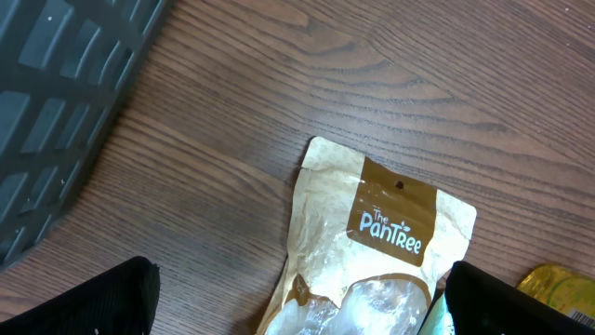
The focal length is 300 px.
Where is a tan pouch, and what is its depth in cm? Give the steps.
Location: (381, 229)
Edges: (288, 235), (436, 281)
Size in the image = √((436 - 288)² + (281 - 235)²) = 155 px
Real size ≈ 12.1 cm
Depth = focal length × real size / size in the image = 300 × 12.1 / 155 = 23.4 cm
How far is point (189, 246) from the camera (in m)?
0.234
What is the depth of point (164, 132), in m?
0.225
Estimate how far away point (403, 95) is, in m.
0.240
